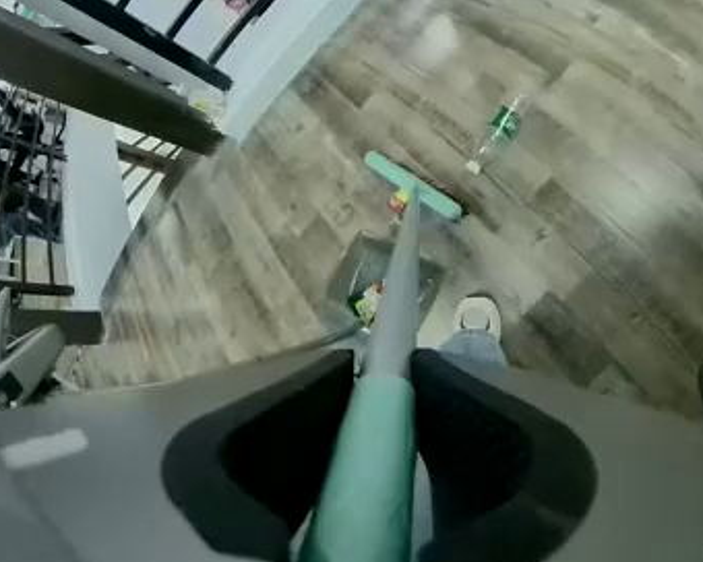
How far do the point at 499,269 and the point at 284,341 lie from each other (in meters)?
0.639

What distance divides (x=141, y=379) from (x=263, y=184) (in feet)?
3.859

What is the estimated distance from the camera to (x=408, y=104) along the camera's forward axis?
738 mm

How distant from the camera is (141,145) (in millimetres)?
3041

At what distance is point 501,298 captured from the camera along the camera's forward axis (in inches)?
25.69

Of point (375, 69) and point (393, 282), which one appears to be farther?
point (375, 69)

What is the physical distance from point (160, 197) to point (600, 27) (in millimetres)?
1778

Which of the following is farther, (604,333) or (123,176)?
(123,176)

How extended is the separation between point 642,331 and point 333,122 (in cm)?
95.7

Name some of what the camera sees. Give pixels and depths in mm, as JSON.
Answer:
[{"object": "broom", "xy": [391, 286], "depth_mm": 145}]

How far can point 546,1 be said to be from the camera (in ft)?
1.703

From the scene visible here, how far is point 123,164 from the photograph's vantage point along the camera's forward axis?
2.750 m

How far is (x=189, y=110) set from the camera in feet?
3.074

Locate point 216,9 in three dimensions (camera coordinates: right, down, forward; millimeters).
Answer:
(-463, -818, 719)

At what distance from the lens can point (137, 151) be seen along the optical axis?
2872 millimetres

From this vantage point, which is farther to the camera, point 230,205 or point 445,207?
point 230,205

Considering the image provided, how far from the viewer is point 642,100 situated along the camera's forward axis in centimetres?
45.0

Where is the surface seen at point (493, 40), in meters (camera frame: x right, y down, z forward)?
(0.368, -0.619, 0.608)
